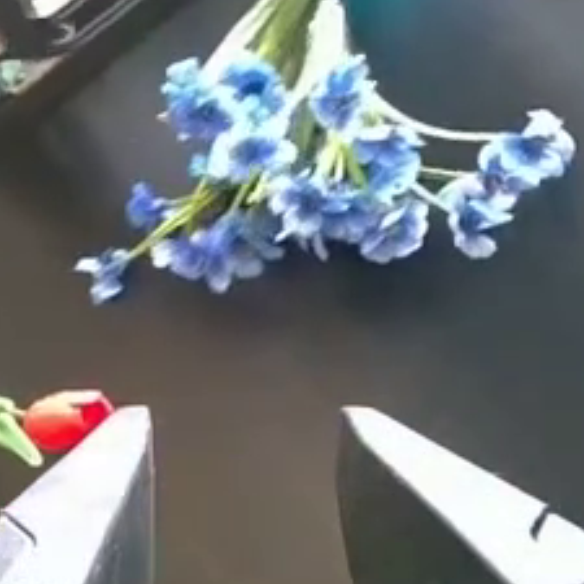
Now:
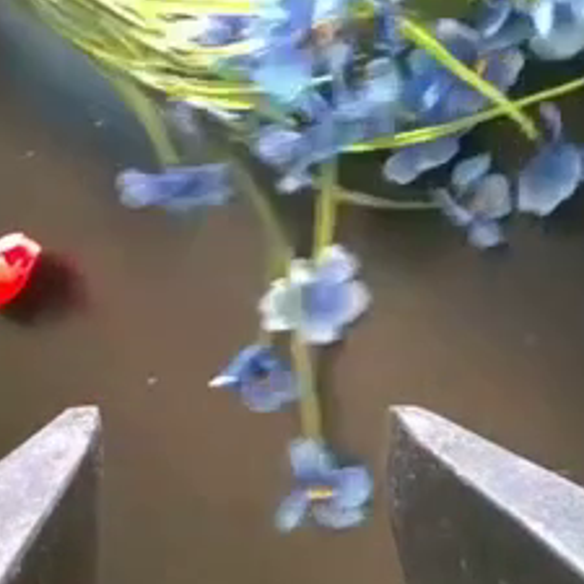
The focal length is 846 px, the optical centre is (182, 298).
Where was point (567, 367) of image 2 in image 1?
out of view
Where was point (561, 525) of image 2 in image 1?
on the gripper
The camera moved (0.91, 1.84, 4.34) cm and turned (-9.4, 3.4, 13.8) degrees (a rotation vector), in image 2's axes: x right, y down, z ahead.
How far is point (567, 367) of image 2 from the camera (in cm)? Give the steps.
In image 1: out of view, so can't triangulate
Depth ≈ 26.1 cm
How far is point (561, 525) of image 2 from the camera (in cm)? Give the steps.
In image 1: it moves with the camera, so can't triangulate
Depth ≈ 7.2 cm
